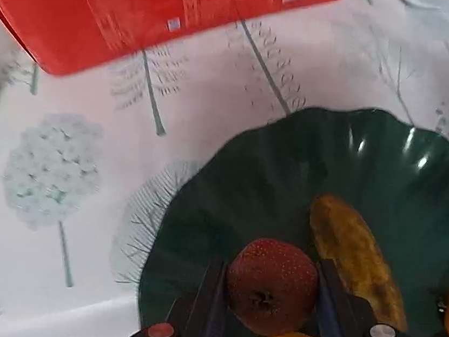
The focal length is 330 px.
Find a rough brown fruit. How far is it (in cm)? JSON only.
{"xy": [272, 282], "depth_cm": 10.2}
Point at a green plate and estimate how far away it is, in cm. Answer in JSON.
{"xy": [419, 198], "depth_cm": 20.0}
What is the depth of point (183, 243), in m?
0.169
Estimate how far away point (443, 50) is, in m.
0.265
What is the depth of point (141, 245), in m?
0.186
